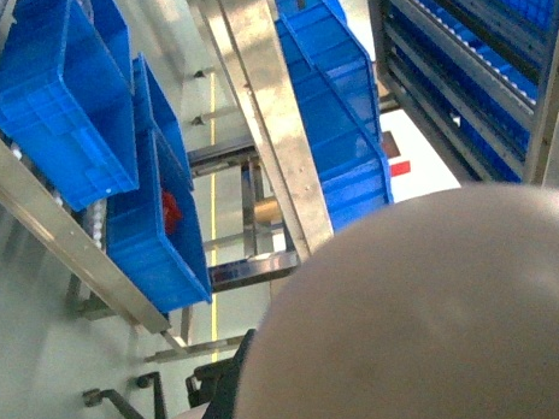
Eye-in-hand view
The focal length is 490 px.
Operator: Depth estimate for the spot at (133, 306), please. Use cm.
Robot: The spot at (133, 306) sits about 136.3 cm away.
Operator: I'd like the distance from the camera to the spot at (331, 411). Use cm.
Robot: The depth is 6.6 cm.
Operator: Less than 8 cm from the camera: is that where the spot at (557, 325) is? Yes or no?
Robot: yes
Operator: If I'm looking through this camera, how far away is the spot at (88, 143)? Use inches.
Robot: 40.5 in or so.
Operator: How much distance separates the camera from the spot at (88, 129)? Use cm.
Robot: Maybe 100.5 cm.
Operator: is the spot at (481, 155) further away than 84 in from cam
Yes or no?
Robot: no
